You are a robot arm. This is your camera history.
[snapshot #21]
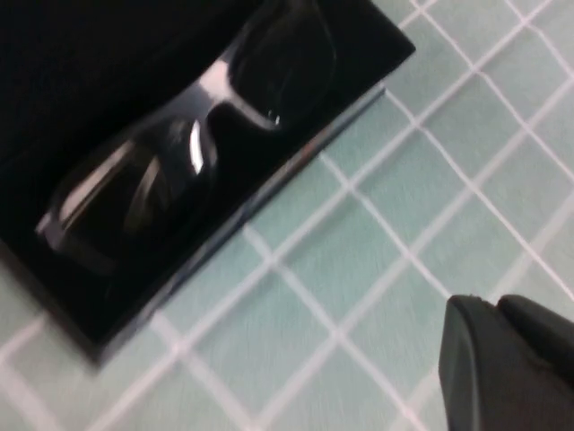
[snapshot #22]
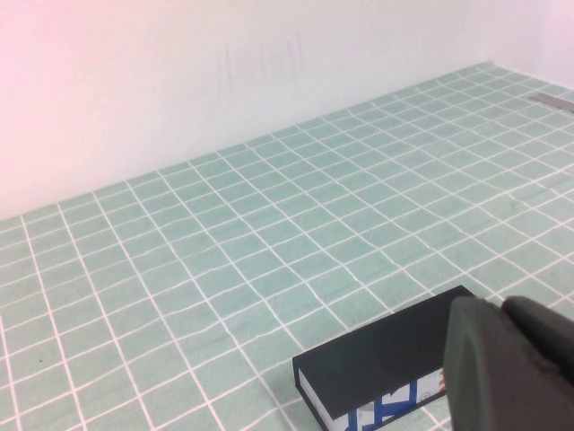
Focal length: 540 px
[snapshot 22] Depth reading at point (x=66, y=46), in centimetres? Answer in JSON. {"estimate_cm": 62.2}
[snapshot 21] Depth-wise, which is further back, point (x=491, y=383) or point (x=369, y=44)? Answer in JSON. {"estimate": "point (x=369, y=44)"}
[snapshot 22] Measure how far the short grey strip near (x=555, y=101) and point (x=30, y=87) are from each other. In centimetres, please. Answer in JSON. {"estimate_cm": 70.6}
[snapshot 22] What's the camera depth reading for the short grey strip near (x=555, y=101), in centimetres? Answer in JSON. {"estimate_cm": 79.3}
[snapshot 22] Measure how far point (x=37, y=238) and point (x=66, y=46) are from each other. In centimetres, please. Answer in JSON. {"estimate_cm": 22.8}
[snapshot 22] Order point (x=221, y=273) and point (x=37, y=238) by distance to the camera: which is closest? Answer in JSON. {"estimate": "point (x=221, y=273)"}
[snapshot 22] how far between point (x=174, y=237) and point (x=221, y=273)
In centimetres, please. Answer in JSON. {"estimate_cm": 9.4}
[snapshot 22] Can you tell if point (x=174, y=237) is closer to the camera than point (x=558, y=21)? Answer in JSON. {"estimate": true}
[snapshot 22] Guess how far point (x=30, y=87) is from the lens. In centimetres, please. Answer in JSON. {"estimate_cm": 62.8}
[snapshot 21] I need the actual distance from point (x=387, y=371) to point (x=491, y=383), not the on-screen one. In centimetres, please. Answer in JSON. {"estimate_cm": 14.6}
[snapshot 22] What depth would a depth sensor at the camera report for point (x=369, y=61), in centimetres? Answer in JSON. {"estimate_cm": 84.7}
